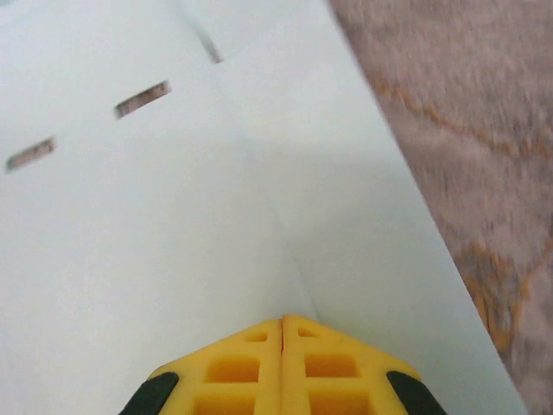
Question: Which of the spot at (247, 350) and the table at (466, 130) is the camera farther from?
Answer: the table at (466, 130)

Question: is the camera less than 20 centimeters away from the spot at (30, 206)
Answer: yes

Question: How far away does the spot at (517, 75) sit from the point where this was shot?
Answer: about 9.6 centimeters

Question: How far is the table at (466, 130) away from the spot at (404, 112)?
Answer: about 1.8 centimeters

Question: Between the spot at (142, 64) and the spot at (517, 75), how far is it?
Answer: about 11.4 centimeters

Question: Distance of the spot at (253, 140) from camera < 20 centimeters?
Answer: yes

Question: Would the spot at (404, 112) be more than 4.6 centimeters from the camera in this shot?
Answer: yes

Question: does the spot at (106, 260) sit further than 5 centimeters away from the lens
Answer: yes

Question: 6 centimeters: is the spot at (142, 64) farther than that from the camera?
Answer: yes

